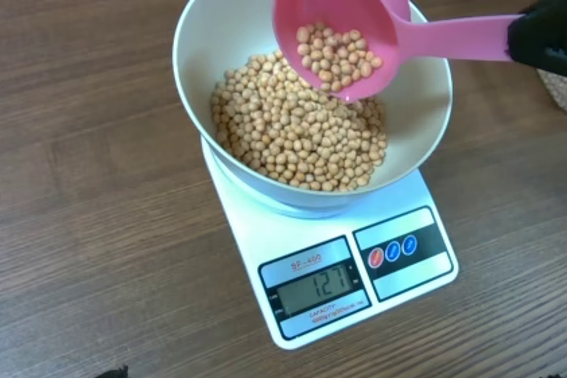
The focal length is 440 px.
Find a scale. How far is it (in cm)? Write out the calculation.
Pixel: (341, 262)
Endpoints: (238, 248), (421, 179)
Size in pixels = √((421 - 238)² + (248 - 179)²) = 196 px
True size ≈ 14.9 cm
Distance = focal length × true size / size in pixels = 440 × 14.9 / 196 = 33.4 cm
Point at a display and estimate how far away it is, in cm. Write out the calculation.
Pixel: (323, 284)
Endpoints: (282, 302), (347, 276)
Size in pixels = √((347 - 282)² + (302 - 276)²) = 70 px
True size ≈ 5.0 cm
Distance = focal length × true size / size in pixels = 440 × 5.0 / 70 = 31.4 cm
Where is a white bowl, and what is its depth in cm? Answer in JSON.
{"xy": [225, 32], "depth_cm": 28.6}
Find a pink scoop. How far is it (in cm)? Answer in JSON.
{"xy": [470, 39], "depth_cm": 19.8}
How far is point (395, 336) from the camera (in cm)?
32.9
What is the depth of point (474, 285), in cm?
35.5
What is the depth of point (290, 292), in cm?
30.4
